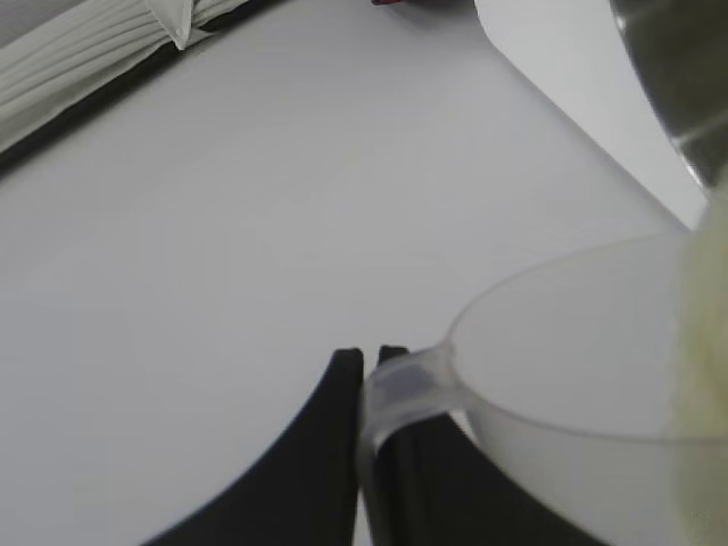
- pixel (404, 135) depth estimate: 26.3in
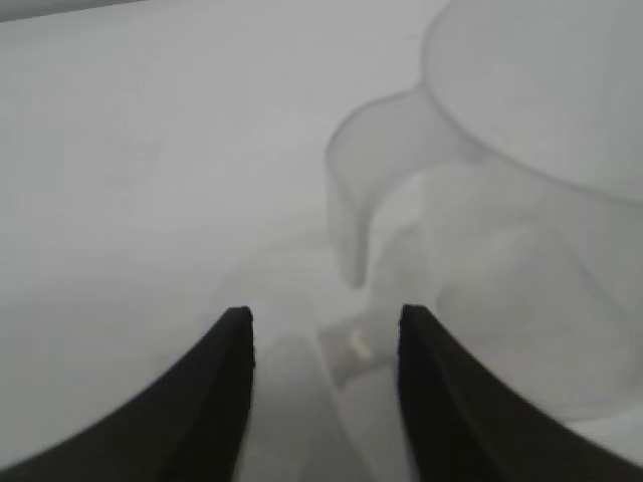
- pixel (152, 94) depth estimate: 8.8in
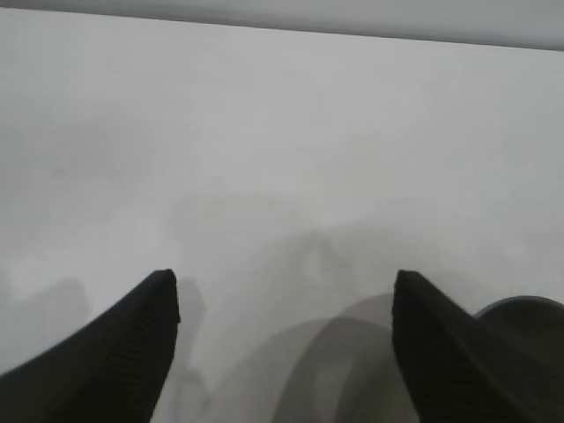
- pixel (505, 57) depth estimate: 19.3in
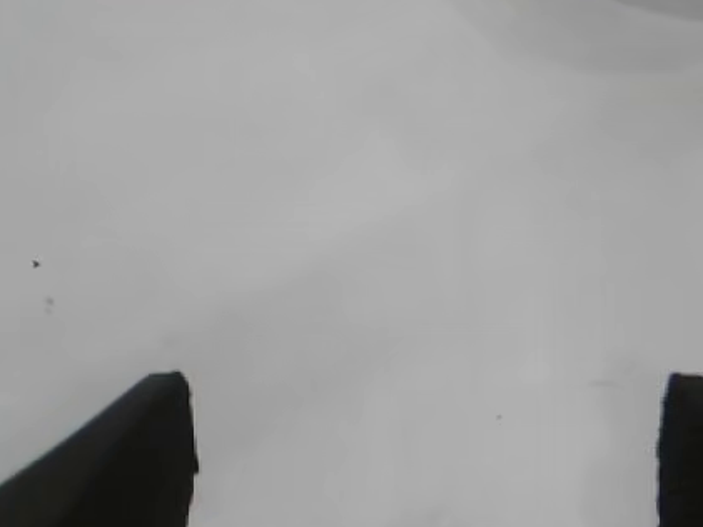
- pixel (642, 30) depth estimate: 15.7in
